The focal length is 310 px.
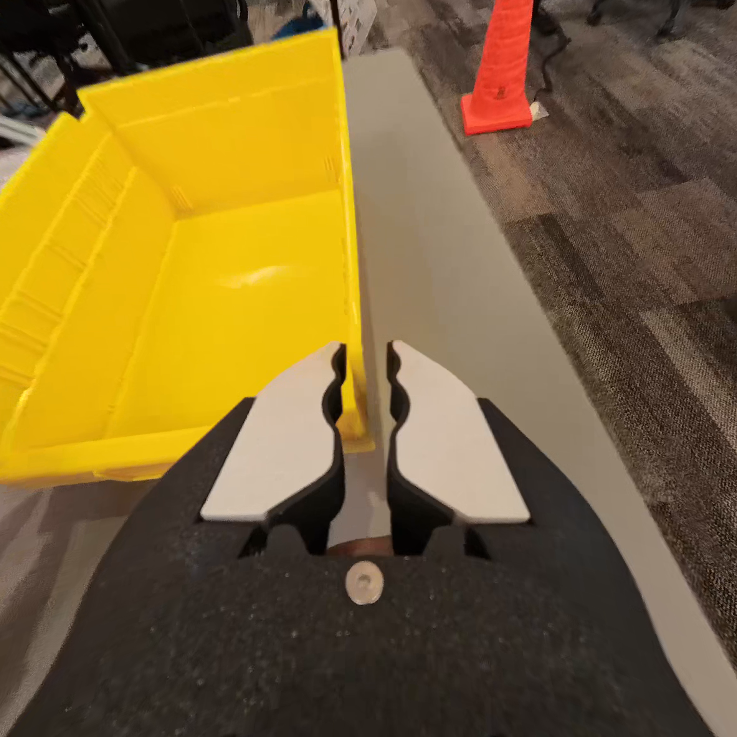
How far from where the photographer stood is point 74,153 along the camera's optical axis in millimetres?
231

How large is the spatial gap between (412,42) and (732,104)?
1750mm

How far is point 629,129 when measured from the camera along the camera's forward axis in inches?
51.89

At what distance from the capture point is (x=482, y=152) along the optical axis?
4.579ft

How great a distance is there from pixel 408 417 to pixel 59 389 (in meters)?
0.231

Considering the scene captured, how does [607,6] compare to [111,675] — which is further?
[607,6]

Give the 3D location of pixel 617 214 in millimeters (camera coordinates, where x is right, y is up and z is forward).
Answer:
(906, 560, 1123)

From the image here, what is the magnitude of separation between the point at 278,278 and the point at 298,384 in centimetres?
19.1

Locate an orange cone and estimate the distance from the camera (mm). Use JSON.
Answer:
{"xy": [500, 68], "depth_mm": 1296}

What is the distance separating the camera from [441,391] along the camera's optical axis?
0.319ft

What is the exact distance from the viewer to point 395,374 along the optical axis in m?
0.112

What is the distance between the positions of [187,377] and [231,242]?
143 mm

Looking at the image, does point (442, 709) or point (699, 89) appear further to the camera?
point (699, 89)

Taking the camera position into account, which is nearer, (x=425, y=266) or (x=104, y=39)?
(x=425, y=266)

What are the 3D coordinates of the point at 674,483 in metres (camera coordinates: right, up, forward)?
(0.723, -0.272, 0.732)

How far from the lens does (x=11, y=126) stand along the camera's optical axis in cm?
35.5

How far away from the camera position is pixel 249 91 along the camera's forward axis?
0.818 feet

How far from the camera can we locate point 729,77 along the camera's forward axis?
4.488 feet
